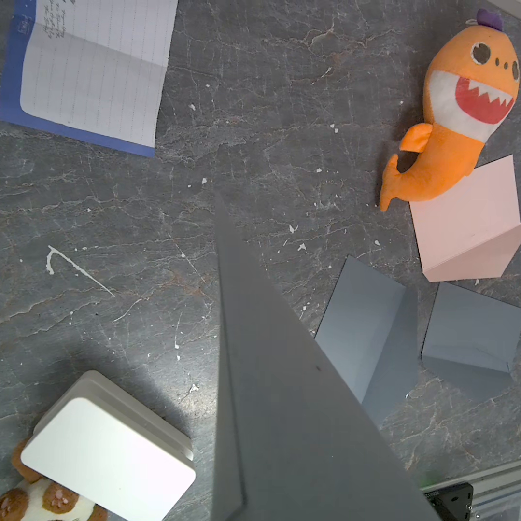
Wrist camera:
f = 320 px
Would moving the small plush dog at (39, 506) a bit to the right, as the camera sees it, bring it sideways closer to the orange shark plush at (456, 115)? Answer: yes
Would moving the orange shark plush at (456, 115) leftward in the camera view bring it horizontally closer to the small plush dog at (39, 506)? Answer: yes
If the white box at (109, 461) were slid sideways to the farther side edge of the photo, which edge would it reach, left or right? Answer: right
